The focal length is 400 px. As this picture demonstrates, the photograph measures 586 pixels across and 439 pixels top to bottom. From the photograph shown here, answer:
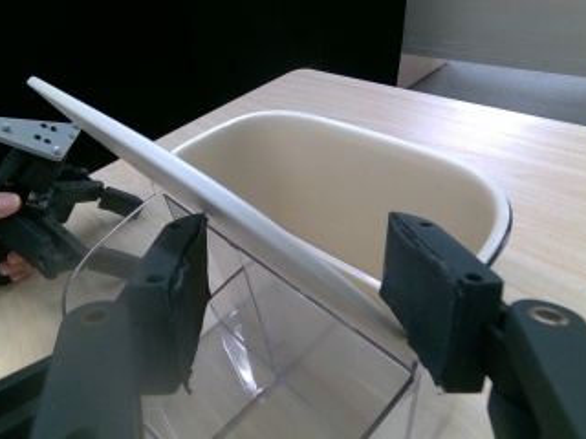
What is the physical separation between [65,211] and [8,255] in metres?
0.06

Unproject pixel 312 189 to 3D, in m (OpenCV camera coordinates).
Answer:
(0.011, -0.018, 0.238)

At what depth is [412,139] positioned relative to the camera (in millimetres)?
448

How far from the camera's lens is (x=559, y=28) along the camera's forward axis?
1350mm

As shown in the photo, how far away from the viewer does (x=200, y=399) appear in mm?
250

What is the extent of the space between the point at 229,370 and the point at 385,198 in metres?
0.15

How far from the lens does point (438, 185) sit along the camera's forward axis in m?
0.18

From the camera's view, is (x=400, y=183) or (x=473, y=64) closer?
(x=400, y=183)

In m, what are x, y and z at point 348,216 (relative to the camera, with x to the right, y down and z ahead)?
(0.031, -0.002, 0.228)

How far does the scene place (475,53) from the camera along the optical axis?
1.57 m

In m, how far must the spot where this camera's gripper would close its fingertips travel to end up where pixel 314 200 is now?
0.13

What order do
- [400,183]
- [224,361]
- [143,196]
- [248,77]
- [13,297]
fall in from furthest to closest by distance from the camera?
[248,77] > [143,196] > [13,297] > [224,361] > [400,183]

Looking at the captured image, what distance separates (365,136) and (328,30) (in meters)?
1.05

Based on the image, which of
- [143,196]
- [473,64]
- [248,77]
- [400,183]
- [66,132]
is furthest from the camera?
[473,64]

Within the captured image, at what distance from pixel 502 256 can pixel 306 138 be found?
184mm

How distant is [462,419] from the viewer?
0.22 meters

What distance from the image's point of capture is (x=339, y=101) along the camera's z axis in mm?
553

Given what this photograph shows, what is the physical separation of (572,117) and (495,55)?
394 mm

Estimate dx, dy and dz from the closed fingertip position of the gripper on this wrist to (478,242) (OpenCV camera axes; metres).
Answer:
(0.071, 0.000, 0.046)

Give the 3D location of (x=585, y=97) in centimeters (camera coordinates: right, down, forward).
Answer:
(93.5, -39.2, 134.7)

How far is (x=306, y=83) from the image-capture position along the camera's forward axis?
620 mm

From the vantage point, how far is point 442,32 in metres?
1.61

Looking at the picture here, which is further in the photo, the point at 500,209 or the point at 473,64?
the point at 473,64

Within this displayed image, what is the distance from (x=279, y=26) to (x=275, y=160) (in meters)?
0.89

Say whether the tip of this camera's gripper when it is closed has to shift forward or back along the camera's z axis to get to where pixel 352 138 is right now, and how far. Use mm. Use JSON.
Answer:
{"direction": "forward", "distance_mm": 90}

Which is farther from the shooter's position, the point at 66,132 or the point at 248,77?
the point at 248,77

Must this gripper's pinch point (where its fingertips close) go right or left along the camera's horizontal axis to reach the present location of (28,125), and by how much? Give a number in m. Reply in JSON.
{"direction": "left", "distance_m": 0.201}
